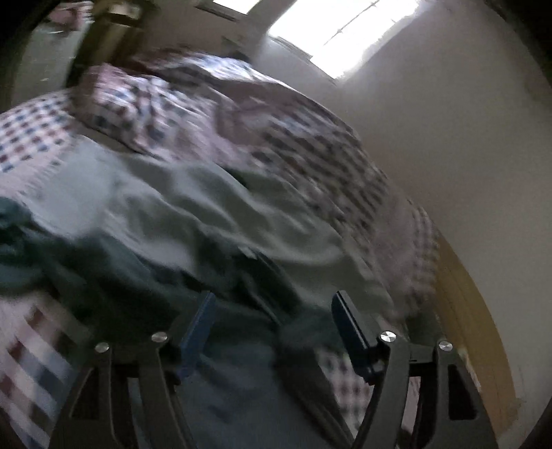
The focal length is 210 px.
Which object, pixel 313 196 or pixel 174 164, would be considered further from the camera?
pixel 313 196

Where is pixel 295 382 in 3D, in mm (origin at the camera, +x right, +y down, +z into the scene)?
(34, 208, 261)

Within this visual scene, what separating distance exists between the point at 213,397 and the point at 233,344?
0.260ft

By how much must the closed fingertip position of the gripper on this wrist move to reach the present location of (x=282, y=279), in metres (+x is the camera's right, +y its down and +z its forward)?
(0.018, 0.029, 0.214)

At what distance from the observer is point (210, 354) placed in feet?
0.737

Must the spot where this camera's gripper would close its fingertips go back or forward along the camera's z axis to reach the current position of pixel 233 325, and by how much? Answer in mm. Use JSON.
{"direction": "forward", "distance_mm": 123}

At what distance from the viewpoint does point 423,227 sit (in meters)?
0.741

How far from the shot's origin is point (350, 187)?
0.731 m

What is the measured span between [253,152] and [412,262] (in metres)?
0.696

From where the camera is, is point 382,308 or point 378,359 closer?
point 378,359

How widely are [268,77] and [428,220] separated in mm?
876

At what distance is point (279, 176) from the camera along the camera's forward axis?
54.0 cm

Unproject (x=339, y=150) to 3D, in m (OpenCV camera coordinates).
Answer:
(0.241, -0.319, 0.684)

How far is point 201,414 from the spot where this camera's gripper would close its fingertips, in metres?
0.170

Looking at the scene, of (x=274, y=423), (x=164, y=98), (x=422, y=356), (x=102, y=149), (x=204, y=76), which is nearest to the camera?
(x=422, y=356)

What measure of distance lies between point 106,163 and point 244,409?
0.458 metres

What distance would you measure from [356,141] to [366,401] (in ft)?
2.881

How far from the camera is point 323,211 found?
0.621 meters

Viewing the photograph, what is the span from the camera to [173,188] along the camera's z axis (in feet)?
0.984

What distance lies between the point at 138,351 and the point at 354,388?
17.43 inches

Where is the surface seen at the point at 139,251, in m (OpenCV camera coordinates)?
(-0.160, 0.014, 0.222)

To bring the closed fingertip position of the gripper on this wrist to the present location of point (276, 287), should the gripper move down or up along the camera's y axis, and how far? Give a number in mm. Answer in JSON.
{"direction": "down", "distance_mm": 42}

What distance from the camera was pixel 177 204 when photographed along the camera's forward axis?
11.58 inches

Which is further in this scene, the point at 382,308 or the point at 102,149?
the point at 382,308

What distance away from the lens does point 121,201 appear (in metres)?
0.233

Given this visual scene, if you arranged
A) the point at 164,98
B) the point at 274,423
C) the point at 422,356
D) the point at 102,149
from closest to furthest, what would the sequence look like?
the point at 422,356, the point at 274,423, the point at 102,149, the point at 164,98

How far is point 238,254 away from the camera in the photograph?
322mm
